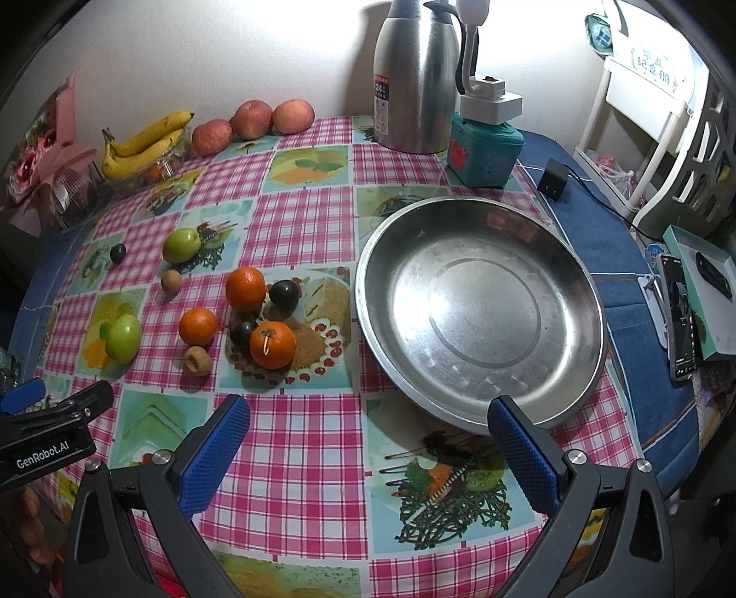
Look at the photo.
Would you say the spot at (439,285) sits under 40 centimetres away from the camera? Return a boolean.

True

the depth at the spot at (429,369), in cm?

21.3

Work out whether the spot at (343,122) or the spot at (270,523) is the more distant one.

spot at (343,122)

